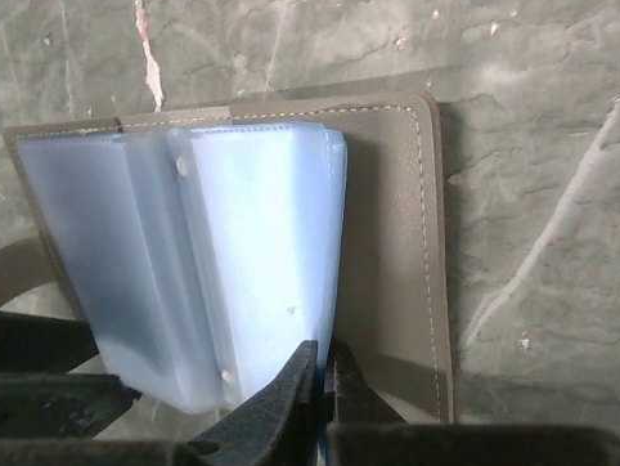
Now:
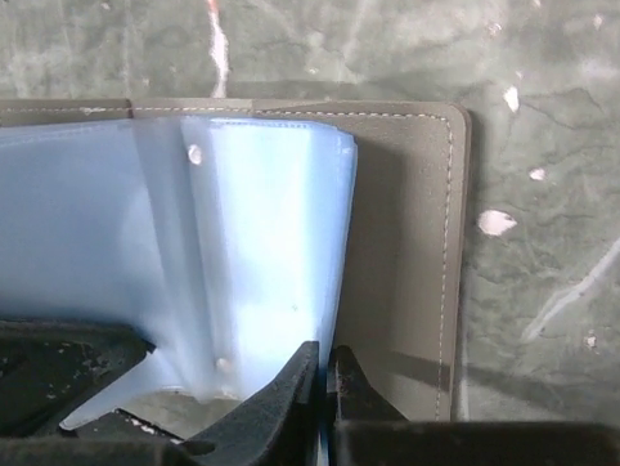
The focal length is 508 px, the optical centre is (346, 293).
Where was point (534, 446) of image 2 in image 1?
on the gripper
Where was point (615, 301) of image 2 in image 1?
[543, 301]
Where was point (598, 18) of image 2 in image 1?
[493, 26]
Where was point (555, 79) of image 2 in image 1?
[461, 85]
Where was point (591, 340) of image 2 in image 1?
[525, 342]
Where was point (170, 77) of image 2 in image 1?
[111, 107]
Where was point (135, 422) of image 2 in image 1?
hidden
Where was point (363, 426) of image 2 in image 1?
on the gripper
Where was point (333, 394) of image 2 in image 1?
on the gripper
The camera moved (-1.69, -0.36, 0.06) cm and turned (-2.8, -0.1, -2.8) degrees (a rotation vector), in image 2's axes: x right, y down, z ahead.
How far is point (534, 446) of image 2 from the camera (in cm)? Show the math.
Same point in image 1: it moves with the camera, so can't triangulate
Depth by eye: about 3.3 cm
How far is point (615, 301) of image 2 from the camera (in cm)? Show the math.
Same point in image 1: (543, 301)
Lens distortion: small
With the camera's turn undone = (543, 301) rotated by (2.8, 0.1, 2.8) degrees = (544, 286)
Shift in x = 544 - 615 = -71 px
Pixels from centre = 544 - 346 = 198 px
Depth = (focal length * move right - pixels from centre * move ahead) / shift = (508 * (-1.69) - 198 * 0.06) / (-71) = (-858.52 - 11.88) / (-71) = -870.4 / (-71) = 12.3 cm
